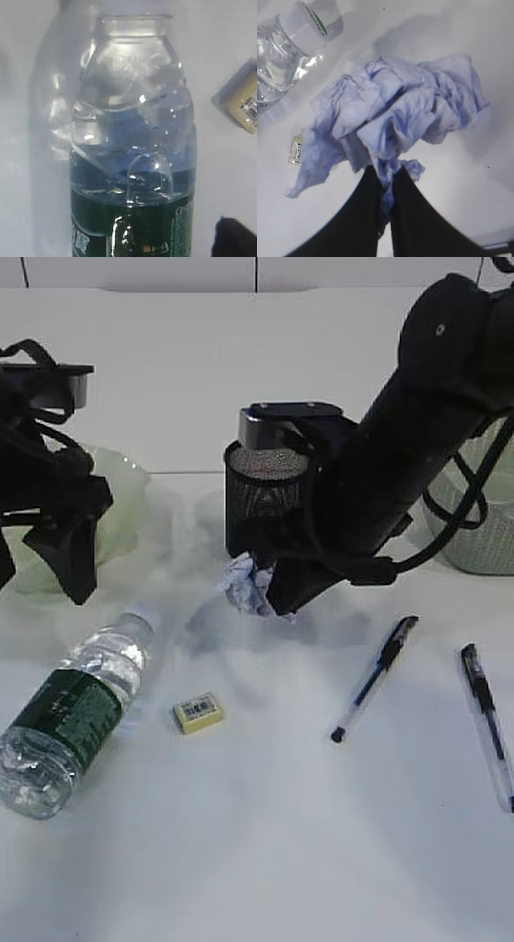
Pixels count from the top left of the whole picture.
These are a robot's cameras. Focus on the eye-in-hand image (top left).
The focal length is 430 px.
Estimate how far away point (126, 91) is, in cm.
17.9
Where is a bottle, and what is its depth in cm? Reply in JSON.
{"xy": [133, 239], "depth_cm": 18.8}
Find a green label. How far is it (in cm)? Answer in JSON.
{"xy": [104, 233], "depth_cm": 19.0}
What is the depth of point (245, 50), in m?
0.229
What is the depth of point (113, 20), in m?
0.179
